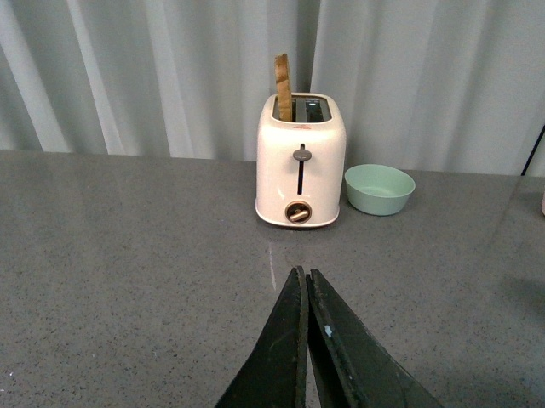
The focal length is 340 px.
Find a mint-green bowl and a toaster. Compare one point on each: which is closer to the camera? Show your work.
Mint-green bowl: at (379, 189), depth ≈ 64.8 cm
Toaster: at (300, 150), depth ≈ 44.5 cm
Compare the depths: 44.5 < 64.8
Answer: toaster
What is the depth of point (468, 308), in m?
0.410
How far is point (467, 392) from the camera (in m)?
0.323
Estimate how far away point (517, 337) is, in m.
0.377
